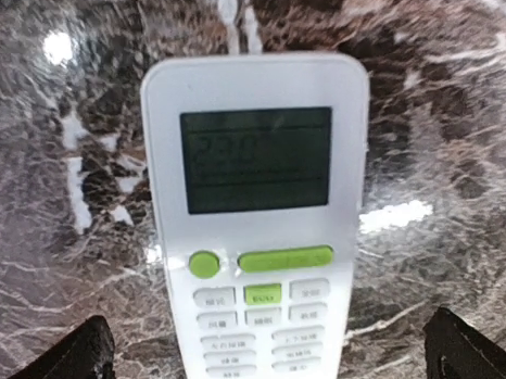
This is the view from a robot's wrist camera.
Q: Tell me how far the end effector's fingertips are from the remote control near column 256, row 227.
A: ~3.2 cm
